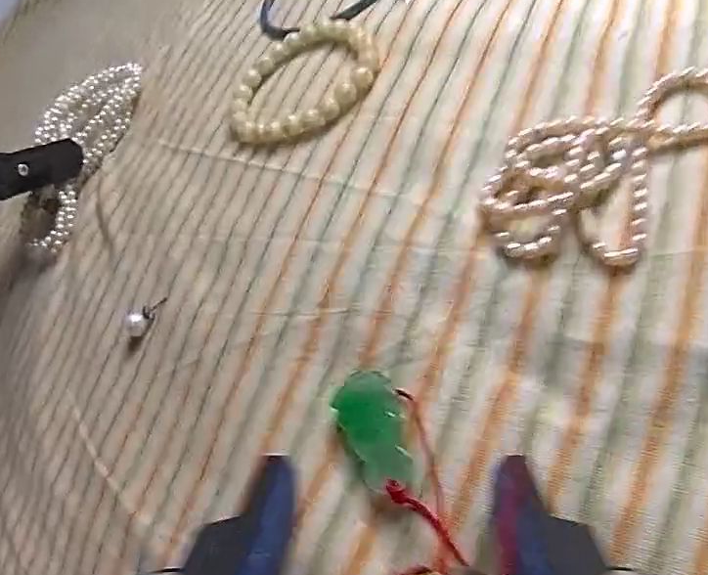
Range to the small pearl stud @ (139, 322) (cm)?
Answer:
19.8
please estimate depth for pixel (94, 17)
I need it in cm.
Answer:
34.9
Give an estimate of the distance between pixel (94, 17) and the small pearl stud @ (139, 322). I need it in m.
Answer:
0.266
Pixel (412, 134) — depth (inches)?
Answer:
6.9
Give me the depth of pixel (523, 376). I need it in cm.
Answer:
13.3
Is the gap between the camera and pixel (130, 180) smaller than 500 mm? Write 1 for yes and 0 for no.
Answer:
1
